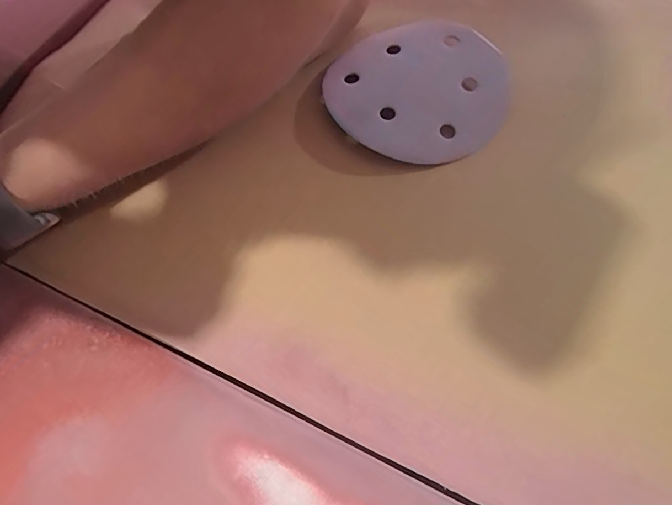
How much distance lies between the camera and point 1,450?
200 mm

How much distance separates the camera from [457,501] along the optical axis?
18.2cm

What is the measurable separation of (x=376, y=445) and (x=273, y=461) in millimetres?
47

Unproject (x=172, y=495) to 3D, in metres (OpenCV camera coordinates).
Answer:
(-0.072, 0.108, 0.187)

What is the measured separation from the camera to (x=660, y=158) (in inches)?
10.01

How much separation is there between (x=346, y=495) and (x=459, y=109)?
22.3 cm

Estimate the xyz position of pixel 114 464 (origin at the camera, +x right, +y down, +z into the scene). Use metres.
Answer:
(-0.101, 0.097, 0.191)

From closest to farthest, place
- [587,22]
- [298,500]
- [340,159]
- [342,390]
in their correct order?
[298,500]
[342,390]
[340,159]
[587,22]

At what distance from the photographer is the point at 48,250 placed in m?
0.243

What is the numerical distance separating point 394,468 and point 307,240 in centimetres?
12.3

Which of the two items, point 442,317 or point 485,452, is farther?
point 442,317

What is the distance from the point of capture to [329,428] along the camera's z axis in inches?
7.76

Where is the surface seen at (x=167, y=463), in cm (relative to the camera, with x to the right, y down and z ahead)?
(-7.7, 9.6, 19.2)

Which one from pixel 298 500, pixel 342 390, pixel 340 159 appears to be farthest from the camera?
pixel 340 159

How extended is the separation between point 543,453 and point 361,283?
115 mm

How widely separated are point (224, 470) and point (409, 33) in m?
0.287

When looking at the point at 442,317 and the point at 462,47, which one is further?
the point at 462,47

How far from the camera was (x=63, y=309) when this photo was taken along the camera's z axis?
22.2 cm

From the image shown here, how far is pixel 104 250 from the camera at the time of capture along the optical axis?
0.244 m

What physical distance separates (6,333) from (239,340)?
0.122m

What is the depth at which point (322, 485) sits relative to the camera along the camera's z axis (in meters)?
0.185

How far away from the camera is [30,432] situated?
201 millimetres

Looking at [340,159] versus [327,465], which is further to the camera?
[340,159]
